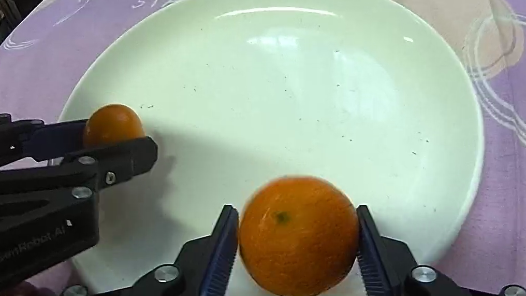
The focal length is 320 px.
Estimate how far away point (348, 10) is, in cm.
22.2
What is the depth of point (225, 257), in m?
0.093
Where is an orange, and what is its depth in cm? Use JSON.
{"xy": [299, 225], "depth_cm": 9.8}
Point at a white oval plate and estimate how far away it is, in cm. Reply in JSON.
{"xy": [253, 82], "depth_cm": 20.8}
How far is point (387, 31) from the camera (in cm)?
20.6
